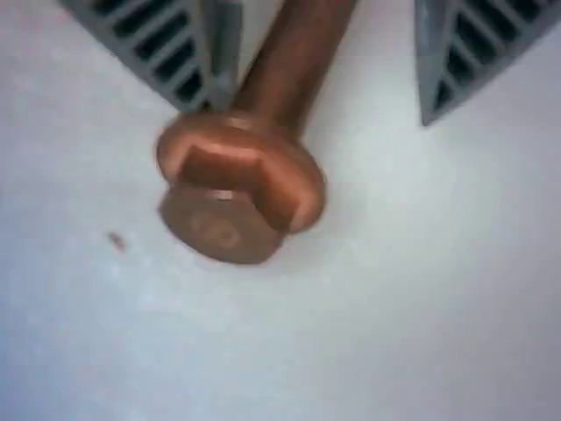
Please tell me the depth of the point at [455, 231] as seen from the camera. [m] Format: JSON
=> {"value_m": 0.122}
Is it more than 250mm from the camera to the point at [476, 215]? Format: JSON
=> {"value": false}
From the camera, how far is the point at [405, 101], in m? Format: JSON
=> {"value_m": 0.110}
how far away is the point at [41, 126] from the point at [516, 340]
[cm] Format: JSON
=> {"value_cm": 16.9}
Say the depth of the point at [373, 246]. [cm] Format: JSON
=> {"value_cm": 12.8}
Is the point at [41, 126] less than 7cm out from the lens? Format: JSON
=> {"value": false}
